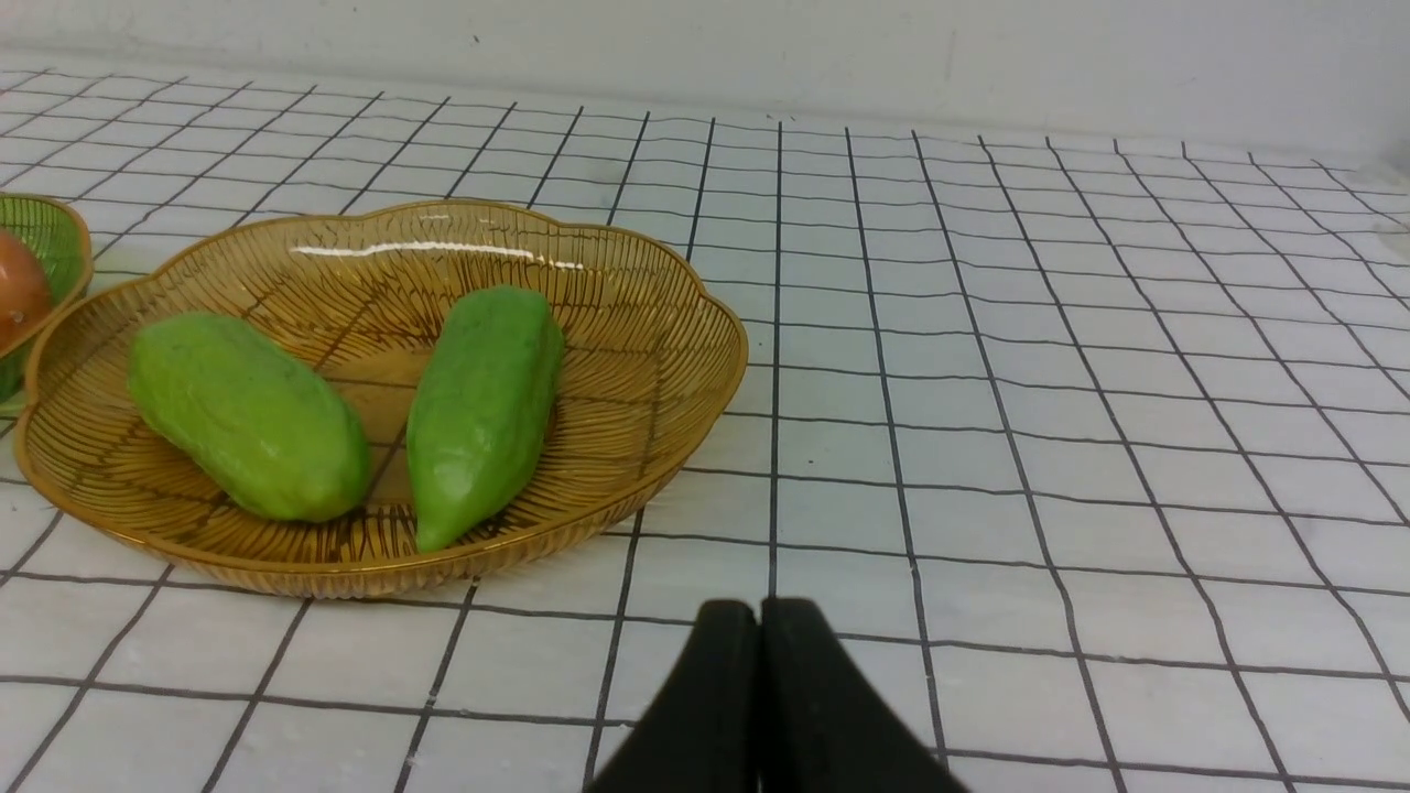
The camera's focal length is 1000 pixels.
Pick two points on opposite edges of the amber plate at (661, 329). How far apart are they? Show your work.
True span: about 24.5 cm
Edges: (16, 445), (747, 361)
Span in the image = sqrt((747 - 16)^2 + (445 - 361)^2) = 736 px
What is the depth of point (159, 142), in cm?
62.0
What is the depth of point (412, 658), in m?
0.302
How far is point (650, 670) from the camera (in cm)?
30.4
